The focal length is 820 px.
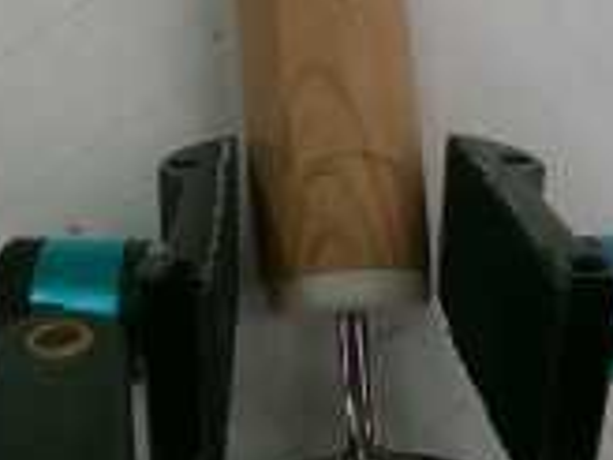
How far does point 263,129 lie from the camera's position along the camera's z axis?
0.308 feet

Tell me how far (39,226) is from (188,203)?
41 mm

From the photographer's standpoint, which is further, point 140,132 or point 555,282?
point 140,132

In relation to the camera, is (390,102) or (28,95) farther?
(28,95)

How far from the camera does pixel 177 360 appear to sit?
0.07 metres

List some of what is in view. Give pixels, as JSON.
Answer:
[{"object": "wooden-handled wire-mesh strainer", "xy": [323, 9]}]

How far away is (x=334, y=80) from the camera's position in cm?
9.2

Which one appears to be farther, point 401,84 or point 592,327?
point 401,84

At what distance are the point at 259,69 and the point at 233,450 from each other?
0.05 m

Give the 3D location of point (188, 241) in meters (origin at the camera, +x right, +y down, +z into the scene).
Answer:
(-0.011, 0.001, 0.073)

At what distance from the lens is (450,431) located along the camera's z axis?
11.1 cm

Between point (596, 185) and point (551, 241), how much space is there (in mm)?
50

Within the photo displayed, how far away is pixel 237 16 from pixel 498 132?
41 mm

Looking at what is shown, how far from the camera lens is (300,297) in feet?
0.29

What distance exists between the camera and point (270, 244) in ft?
0.30

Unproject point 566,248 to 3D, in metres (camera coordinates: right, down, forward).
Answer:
(0.022, 0.001, 0.072)

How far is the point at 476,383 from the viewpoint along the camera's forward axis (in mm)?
89

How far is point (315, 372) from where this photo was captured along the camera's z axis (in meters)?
0.11
